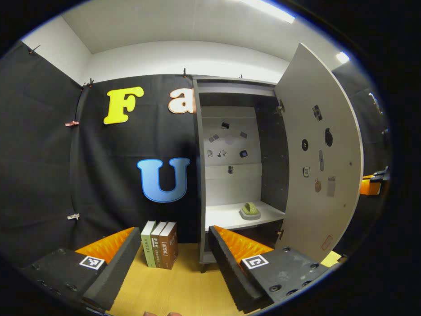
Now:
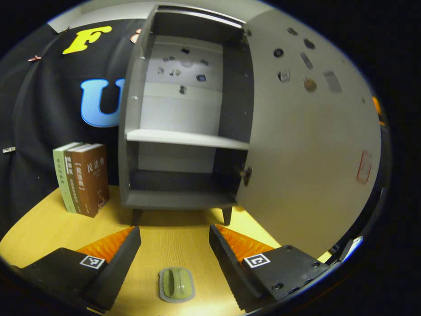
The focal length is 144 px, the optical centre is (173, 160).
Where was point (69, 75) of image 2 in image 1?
[122, 153]
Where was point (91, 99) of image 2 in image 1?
[150, 179]
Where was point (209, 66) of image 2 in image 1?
[247, 138]
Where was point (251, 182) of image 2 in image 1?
[282, 237]
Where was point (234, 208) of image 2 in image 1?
hidden
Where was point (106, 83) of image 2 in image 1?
[160, 163]
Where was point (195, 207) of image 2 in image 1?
hidden
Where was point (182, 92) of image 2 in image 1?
[230, 171]
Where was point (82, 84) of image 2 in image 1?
[138, 164]
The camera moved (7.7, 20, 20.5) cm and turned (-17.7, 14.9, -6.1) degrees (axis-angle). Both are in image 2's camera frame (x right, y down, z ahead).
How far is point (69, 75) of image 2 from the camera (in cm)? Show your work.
In image 1: (122, 153)
Lens distortion: too large to triangulate
Estimated depth ~ 52.3 cm
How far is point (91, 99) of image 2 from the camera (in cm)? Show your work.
In image 1: (150, 179)
Lens distortion: too large to triangulate
Estimated depth ~ 62.7 cm
